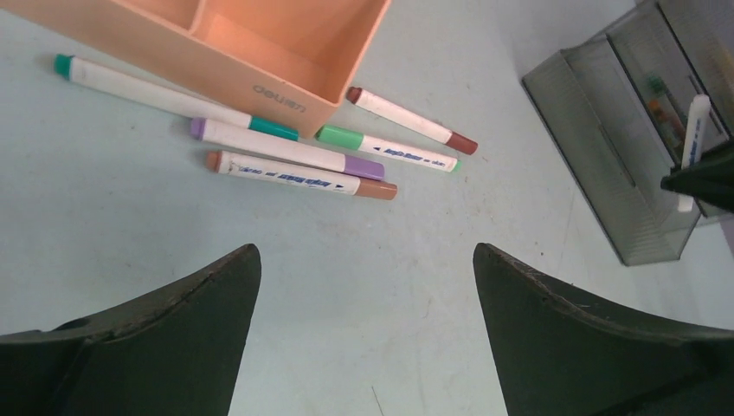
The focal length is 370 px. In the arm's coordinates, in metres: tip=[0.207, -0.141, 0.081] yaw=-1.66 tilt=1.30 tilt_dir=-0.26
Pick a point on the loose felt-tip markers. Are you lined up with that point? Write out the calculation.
Loose felt-tip markers: pixel (299, 175)
Where the gripper would land, going straight down: (296, 284)
Offset right in the picture ≈ -0.006 m
Offset up in the picture ≈ 0.062 m
Picture right, in the arm's axes = (cos(yaw), sin(yaw)) = (cos(-1.66), sin(-1.66)) = (-0.089, -0.996)
Picture up, in the arm's axes = (-sin(yaw), cos(yaw)) = (0.996, -0.089)
Move = offset right × picture right + offset up × picture up = -0.006 × (-0.089, -0.996) + 0.062 × (0.996, -0.089) = (0.062, 0.000) m
Target = tip + move = (0.207, -0.141) + (0.062, 0.000) = (0.269, -0.141) m
Length of the move = √(0.062² + 0.000²) = 0.062 m
Lined up (within 0.02 m)? 0.062 ≥ 0.02, so no
